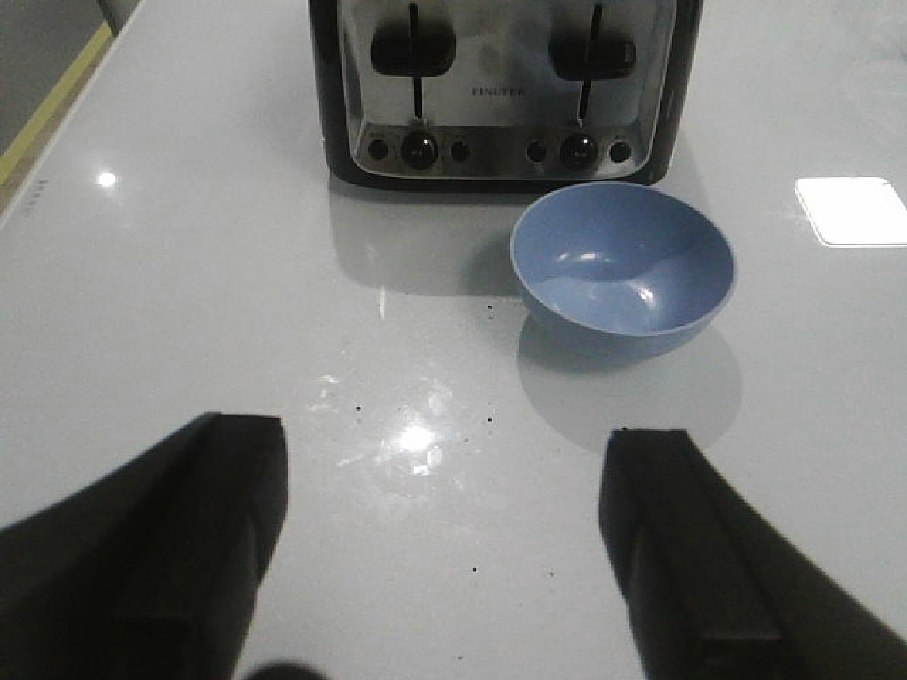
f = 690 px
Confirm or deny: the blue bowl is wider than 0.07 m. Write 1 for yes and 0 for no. 1
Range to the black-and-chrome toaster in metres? 0.481 m.
